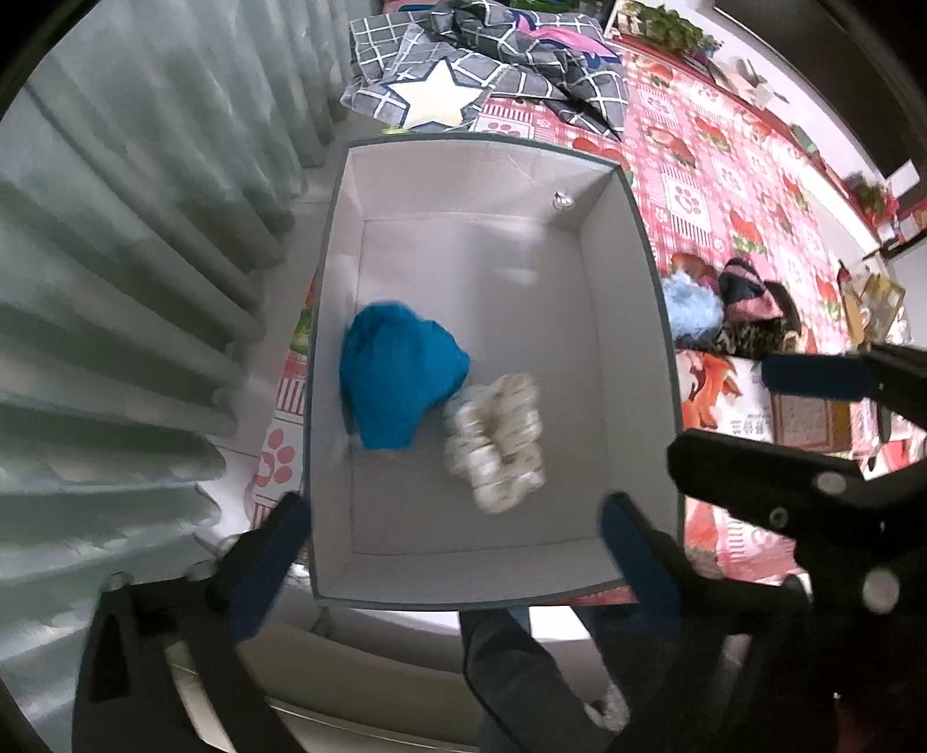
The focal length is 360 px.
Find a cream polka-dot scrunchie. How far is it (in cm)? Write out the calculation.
Location: (499, 446)
Edges: (489, 383), (499, 513)
Span in pixels = sqrt((499 - 489)^2 + (513 - 383)^2) = 130 px
Physical span: about 8.8 cm
Depth = focal length * physical span / span in pixels = 360 * 8.8 / 130 = 24.4 cm
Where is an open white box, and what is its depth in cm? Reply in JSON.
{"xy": [632, 325], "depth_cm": 22.2}
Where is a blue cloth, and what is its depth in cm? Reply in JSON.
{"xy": [400, 377], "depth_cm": 21.5}
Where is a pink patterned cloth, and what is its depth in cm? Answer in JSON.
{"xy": [719, 192], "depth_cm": 34.2}
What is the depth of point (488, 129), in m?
0.32
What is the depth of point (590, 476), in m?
0.26
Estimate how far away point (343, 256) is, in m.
0.22
